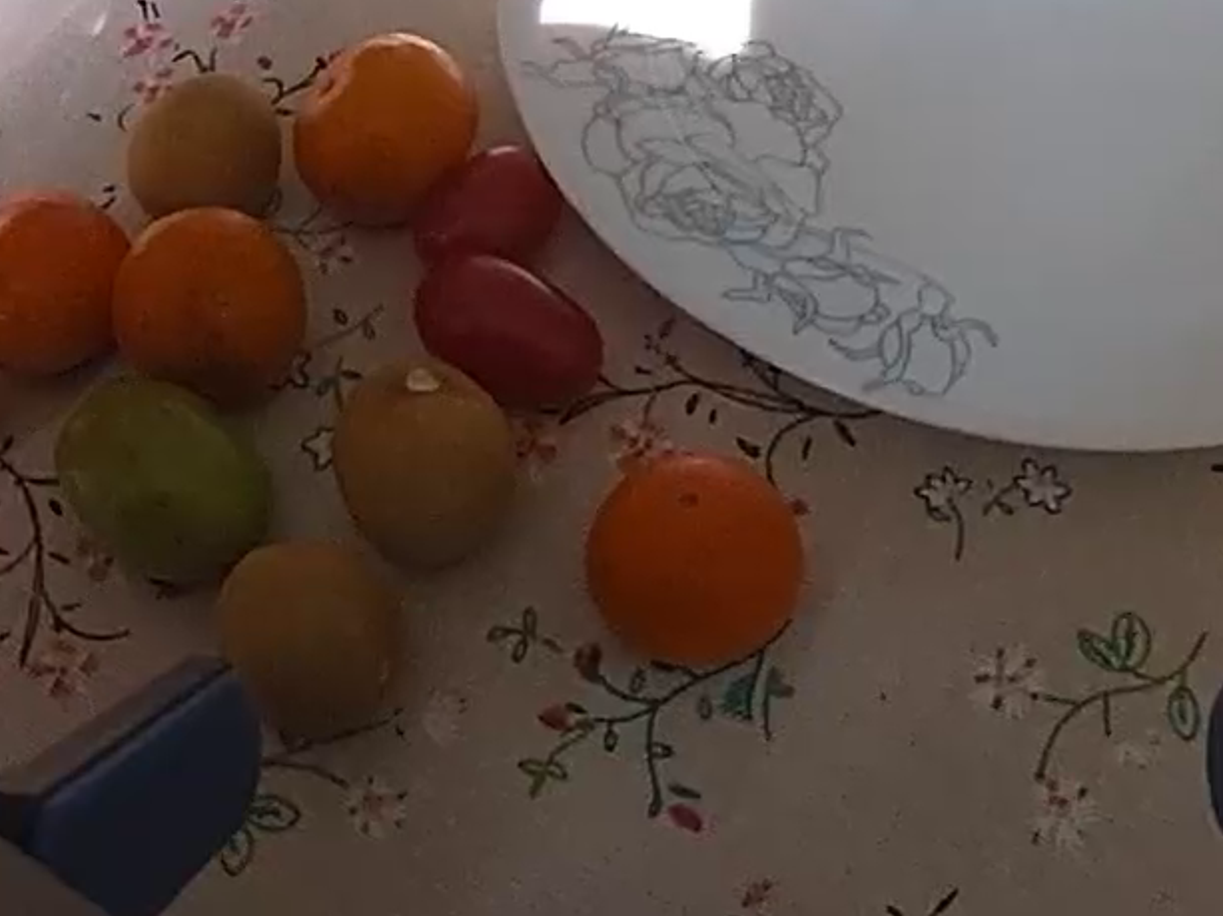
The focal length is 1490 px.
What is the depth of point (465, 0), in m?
0.28
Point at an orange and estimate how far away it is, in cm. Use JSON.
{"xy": [384, 124], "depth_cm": 24.0}
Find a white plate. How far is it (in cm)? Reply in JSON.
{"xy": [1116, 96], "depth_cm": 26.8}
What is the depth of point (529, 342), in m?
0.22
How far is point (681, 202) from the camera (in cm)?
24.2
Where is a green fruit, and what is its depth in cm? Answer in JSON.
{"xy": [162, 483], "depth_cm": 20.1}
